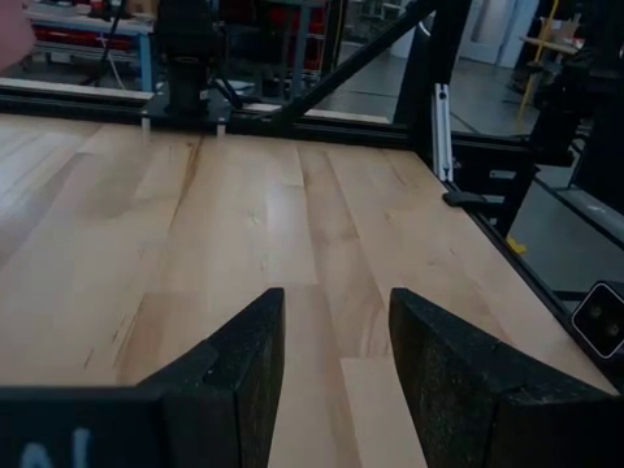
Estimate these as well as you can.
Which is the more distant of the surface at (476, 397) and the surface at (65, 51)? The surface at (65, 51)
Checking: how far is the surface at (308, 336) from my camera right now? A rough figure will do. 0.30 m
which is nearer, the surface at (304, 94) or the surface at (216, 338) The surface at (216, 338)
